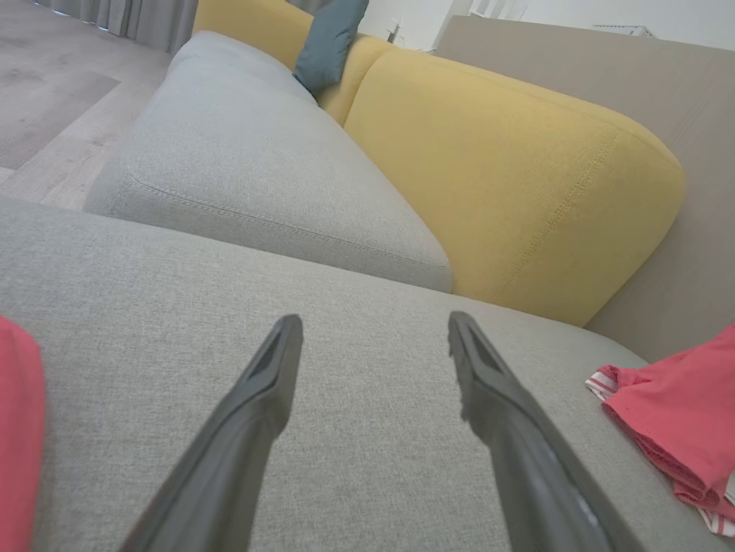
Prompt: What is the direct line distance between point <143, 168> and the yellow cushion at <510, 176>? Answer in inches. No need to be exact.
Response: Just about 23 in.

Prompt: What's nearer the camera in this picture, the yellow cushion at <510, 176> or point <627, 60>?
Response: Going with the yellow cushion at <510, 176>.

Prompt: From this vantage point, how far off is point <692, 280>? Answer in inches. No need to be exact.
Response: 26 in or so.

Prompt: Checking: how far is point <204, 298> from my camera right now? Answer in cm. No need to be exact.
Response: Somewhere near 25 cm.

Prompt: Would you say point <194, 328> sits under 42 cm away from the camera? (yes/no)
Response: Yes

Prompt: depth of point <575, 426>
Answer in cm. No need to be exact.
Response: About 30 cm.

